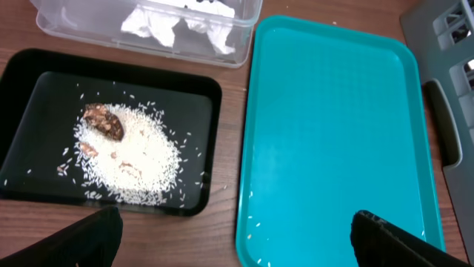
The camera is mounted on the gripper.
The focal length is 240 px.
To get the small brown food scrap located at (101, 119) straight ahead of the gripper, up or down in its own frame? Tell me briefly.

It's down in the gripper's frame.

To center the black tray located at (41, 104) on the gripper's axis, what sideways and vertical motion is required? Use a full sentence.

It's 0.264 m left and 0.034 m down in the gripper's frame.

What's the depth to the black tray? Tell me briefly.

0.321 m from the camera.

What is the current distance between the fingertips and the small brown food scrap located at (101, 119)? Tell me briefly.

0.278 m.

